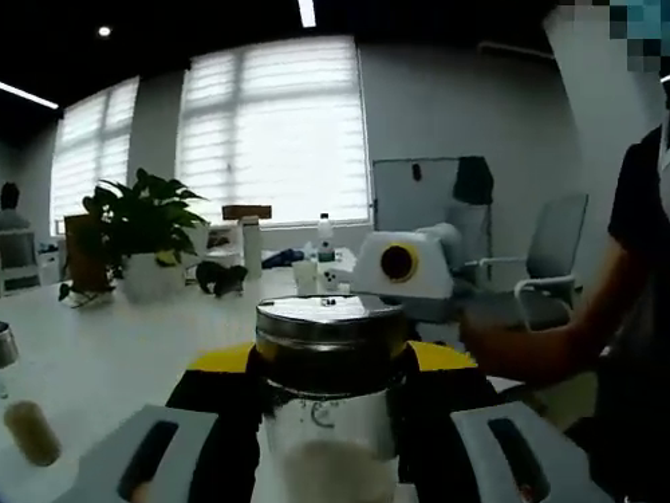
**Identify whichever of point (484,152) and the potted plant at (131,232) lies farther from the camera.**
That's point (484,152).

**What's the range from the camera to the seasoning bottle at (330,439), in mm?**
It's 81mm away.

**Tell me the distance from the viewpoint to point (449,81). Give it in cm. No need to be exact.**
The depth is 197cm.

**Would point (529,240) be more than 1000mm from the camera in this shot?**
yes

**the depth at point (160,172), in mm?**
It's 2187mm away.

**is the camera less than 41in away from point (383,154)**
no

